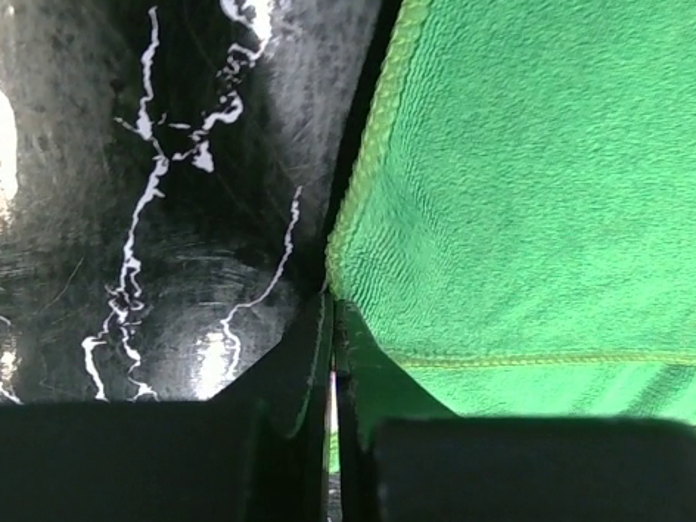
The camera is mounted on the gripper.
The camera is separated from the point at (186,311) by 143 mm.
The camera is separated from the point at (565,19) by 120 mm.
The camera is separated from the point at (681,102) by 145 mm.
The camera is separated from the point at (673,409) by 249 mm.
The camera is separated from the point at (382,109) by 123 mm.
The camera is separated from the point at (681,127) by 149 mm.
